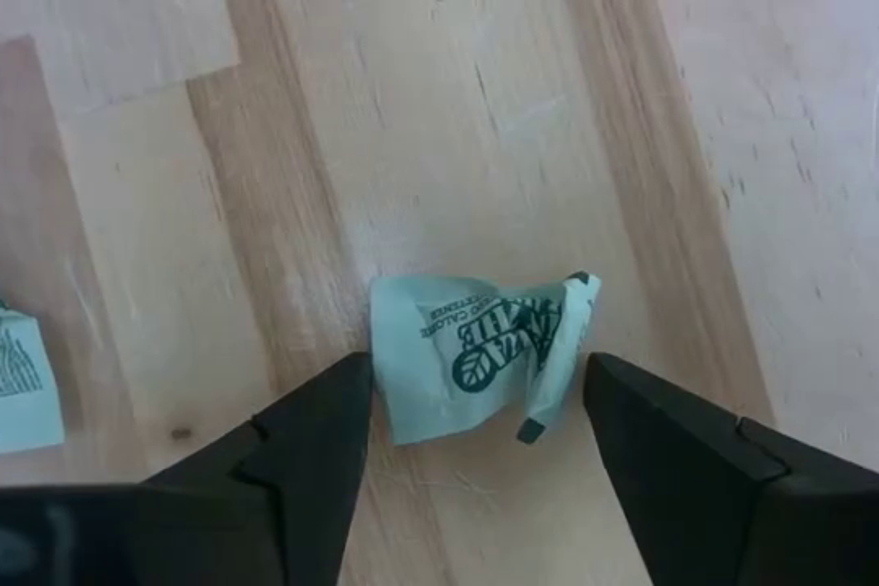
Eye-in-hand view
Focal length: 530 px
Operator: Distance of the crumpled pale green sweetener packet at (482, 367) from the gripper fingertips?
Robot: 5mm away.
